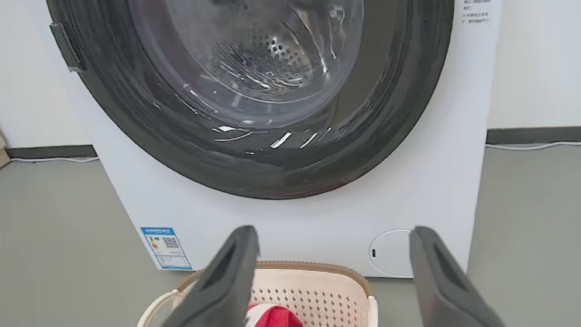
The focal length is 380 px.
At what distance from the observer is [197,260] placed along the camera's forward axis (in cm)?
81.6

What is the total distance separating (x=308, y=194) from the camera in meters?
0.612

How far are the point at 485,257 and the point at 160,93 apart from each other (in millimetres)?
652

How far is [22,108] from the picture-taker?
142.0 cm

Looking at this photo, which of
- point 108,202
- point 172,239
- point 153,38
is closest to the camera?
point 153,38

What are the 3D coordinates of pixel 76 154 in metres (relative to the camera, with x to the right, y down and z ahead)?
(-0.795, -0.029, 1.507)

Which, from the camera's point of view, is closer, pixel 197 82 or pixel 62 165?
pixel 197 82

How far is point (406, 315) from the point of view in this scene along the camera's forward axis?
2.080ft

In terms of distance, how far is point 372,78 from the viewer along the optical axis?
51.9cm

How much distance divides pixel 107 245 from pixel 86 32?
620 millimetres

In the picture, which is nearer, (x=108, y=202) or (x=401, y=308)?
(x=401, y=308)

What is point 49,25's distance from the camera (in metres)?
0.557

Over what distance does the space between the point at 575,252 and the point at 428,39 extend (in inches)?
21.32

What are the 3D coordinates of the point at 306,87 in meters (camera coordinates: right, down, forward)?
(0.024, -0.110, 0.575)

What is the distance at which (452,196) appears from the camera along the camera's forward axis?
59.4 centimetres

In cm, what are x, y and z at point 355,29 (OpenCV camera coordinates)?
(8.5, -17.3, 51.0)

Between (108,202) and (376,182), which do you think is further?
(108,202)

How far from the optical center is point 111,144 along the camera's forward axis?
0.703 m

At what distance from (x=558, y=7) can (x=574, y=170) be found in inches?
15.35

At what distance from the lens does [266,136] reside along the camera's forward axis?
0.603 metres

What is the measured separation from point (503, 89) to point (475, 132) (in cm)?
51.8

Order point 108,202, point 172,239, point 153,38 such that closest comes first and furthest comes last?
point 153,38 < point 172,239 < point 108,202

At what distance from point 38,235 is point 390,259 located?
97.9cm
